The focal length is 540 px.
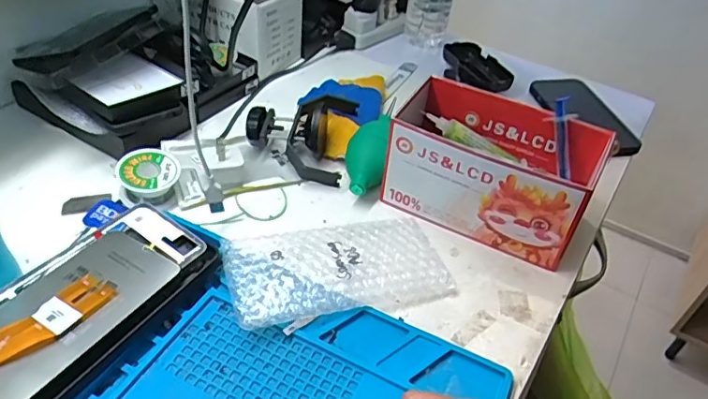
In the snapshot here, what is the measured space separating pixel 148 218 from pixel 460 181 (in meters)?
0.259

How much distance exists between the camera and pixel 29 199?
0.496m

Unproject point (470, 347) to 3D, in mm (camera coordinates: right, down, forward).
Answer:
(87, 111, 407)

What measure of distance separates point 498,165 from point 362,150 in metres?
0.142

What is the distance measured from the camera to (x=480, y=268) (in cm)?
46.7

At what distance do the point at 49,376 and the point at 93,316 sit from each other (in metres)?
0.045

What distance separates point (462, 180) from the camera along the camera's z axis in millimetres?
458

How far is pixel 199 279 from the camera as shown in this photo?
0.423 m

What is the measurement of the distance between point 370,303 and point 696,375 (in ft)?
3.888

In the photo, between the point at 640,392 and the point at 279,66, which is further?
the point at 640,392

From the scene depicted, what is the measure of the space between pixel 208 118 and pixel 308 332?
1.050 feet

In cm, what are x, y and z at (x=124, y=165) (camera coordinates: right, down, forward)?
(-20.7, -3.1, 49.0)

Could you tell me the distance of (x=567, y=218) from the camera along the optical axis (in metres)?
0.431

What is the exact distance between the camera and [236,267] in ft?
1.406

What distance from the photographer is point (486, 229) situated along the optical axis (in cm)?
47.7

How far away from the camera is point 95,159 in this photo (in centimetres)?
54.8

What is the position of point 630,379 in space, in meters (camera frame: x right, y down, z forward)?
(0.656, 0.427, 1.288)

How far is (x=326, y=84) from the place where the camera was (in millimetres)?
684

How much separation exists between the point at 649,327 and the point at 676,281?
244 mm

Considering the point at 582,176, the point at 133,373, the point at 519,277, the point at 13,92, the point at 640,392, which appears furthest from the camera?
the point at 640,392

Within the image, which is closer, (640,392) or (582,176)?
(582,176)

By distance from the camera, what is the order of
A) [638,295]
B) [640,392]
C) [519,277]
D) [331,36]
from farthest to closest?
1. [638,295]
2. [640,392]
3. [331,36]
4. [519,277]

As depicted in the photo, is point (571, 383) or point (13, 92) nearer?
point (13, 92)
